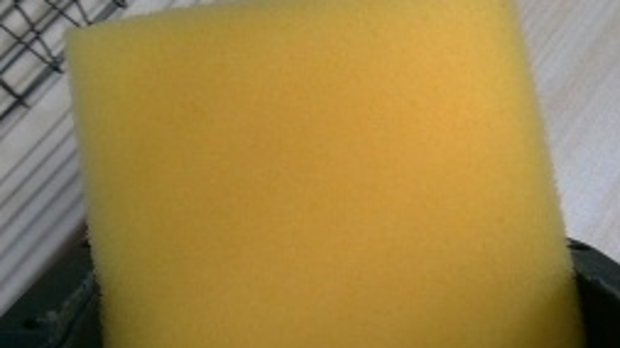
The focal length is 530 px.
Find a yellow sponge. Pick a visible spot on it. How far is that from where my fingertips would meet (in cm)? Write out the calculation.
Where the fingertips would meet: pixel (327, 256), depth ≈ 11.2 cm
Yellow sponge: pixel (324, 263), depth ≈ 7.5 cm
Forward = object depth - fingertip depth = 7.5 - 11.2 = -3.7 cm
Right of the fingertips ≈ -0.4 cm
Down from the fingertips ≈ -0.1 cm
Distance = √(forward² + right² + down²) = √((-3.7)² + (-0.4)² + (-0.1)²) = 3.7 cm
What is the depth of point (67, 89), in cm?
14.9
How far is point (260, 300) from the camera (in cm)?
7.5
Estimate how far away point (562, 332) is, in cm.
7.9
